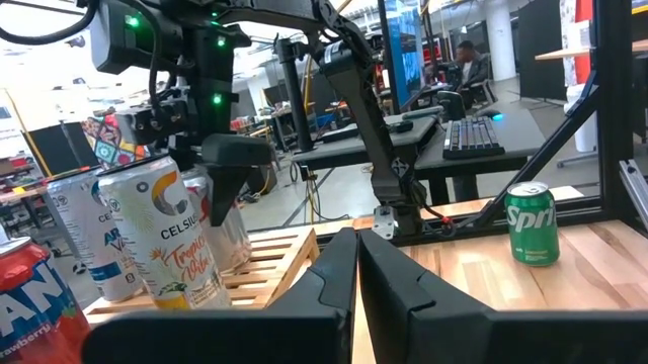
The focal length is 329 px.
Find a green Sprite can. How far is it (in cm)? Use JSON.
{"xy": [533, 222], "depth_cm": 48.1}
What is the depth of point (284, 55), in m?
1.117
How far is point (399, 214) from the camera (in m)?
0.679
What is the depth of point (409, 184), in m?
0.640
